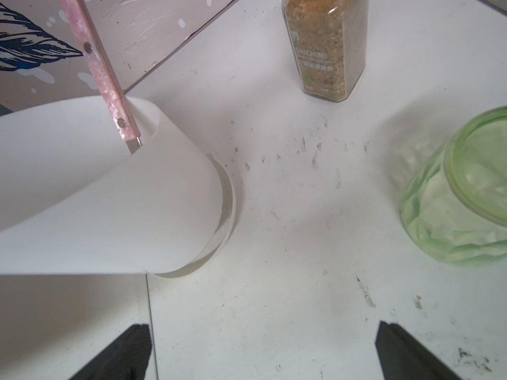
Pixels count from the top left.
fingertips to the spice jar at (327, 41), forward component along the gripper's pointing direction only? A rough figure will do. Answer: 6 in
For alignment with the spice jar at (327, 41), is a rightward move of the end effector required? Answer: yes
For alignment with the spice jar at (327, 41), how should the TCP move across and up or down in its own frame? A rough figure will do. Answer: 2 in right, then 4 in up
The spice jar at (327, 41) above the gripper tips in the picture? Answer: yes
